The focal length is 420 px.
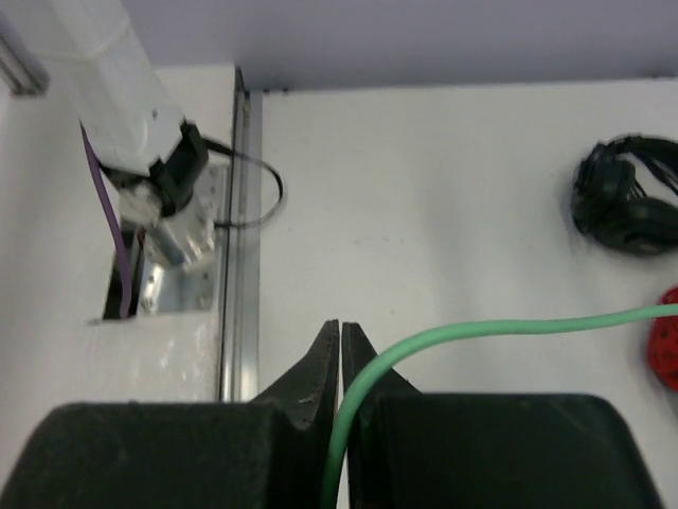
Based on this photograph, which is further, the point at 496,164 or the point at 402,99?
the point at 402,99

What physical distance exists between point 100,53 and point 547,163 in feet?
1.717

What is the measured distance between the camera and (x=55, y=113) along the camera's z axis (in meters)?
0.575

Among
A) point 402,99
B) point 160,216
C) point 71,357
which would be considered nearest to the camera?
point 160,216

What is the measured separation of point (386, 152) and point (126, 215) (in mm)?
331

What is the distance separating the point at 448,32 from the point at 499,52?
0.307 ft

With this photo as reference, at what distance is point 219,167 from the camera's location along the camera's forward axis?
531 millimetres

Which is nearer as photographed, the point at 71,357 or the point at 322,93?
the point at 71,357

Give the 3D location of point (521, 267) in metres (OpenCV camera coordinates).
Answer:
(0.208, 0.012, 0.486)

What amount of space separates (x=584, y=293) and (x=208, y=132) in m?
0.512

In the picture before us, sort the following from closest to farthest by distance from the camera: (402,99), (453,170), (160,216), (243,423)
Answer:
(243,423)
(160,216)
(453,170)
(402,99)

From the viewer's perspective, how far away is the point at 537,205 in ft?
1.733

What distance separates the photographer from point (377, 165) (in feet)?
1.810

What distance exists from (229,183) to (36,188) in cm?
24.2

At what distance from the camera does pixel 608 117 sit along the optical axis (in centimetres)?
60.4

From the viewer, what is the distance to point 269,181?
535 mm

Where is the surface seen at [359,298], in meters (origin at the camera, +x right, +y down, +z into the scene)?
(0.017, 0.045, 0.464)

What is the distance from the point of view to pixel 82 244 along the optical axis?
483mm

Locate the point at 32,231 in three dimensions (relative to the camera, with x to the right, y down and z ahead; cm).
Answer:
(-37.1, -3.1, 48.9)

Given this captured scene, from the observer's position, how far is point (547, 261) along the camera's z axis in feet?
1.609

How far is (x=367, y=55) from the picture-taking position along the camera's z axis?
0.622 meters

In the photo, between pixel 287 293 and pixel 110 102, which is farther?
pixel 287 293

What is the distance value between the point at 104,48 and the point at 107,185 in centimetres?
28.5
